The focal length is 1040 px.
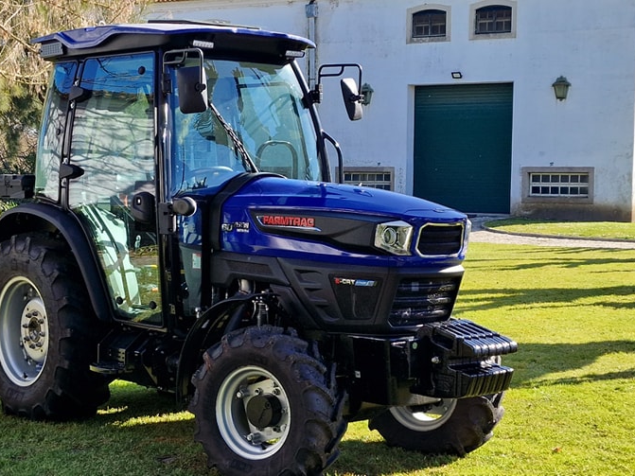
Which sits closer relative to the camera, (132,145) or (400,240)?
(400,240)

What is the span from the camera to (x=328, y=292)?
539 centimetres

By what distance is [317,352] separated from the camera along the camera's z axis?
5174 millimetres

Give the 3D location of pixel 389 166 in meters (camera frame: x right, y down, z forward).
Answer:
(2.09, -2.09, 30.35)

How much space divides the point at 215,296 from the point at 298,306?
64cm

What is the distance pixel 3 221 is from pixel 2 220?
5 cm

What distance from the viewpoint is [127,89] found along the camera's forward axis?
632 centimetres

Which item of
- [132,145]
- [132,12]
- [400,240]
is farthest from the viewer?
[132,12]

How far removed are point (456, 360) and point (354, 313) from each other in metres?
0.57

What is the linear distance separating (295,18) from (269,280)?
26.1 meters

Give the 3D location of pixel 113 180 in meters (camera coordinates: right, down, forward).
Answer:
(-1.26, -0.36, 6.39)

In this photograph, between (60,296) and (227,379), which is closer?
(227,379)

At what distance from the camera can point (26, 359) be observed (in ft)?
22.9

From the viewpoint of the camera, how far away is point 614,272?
53.8ft

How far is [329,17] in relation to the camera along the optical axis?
30.5m

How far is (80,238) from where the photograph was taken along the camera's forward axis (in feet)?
21.3

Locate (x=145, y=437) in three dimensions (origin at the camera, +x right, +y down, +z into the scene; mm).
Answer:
(-1048, 1215, 6310)

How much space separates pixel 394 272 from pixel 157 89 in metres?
1.83

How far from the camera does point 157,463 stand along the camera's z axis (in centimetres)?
575

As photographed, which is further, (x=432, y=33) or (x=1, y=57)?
(x=432, y=33)

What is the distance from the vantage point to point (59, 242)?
6.74 meters

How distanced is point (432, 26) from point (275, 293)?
82.4ft

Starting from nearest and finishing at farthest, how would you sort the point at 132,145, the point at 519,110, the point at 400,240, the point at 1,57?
the point at 400,240 → the point at 132,145 → the point at 1,57 → the point at 519,110
